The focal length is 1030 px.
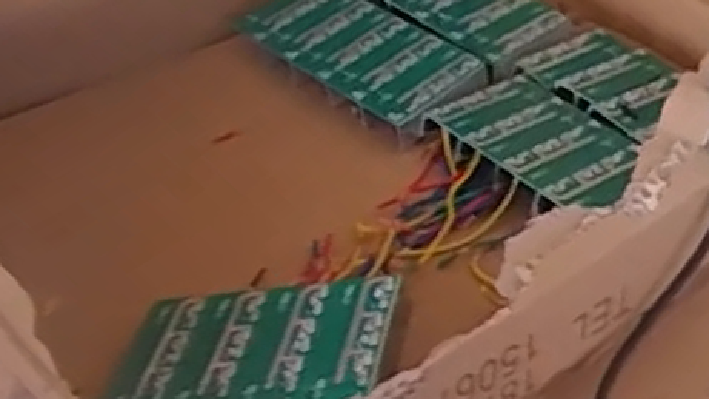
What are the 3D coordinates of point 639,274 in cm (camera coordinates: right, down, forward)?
(13.7, 3.6, 48.8)

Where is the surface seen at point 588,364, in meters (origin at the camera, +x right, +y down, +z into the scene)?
(0.125, 0.088, 0.543)

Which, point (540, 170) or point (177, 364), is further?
point (540, 170)

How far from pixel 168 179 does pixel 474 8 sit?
0.241 meters

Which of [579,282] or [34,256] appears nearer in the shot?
[579,282]

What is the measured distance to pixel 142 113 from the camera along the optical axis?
0.653 meters

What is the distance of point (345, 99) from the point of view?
66.5 centimetres

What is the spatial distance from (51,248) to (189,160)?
109mm

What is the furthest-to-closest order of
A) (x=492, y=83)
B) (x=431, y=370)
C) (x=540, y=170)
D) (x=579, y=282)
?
1. (x=492, y=83)
2. (x=540, y=170)
3. (x=579, y=282)
4. (x=431, y=370)

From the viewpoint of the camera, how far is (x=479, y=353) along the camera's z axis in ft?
1.399

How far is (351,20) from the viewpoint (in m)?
0.706

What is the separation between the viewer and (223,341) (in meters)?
0.471

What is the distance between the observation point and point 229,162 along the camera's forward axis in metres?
0.672

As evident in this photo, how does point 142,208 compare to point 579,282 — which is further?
point 142,208

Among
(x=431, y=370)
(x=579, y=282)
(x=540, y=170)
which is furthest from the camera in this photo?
(x=540, y=170)

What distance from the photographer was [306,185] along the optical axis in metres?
0.694

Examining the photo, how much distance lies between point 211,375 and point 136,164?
244 mm

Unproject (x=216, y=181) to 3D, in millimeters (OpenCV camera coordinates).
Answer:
(-90, -12, 684)

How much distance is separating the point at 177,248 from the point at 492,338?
0.335 m

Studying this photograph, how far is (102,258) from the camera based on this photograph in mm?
701

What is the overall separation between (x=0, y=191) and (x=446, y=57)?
29.0cm

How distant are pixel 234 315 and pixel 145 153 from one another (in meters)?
0.214

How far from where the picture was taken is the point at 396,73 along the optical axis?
660 mm
